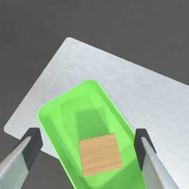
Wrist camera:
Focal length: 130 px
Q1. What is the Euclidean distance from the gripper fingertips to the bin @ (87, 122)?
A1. Approximately 176 millimeters

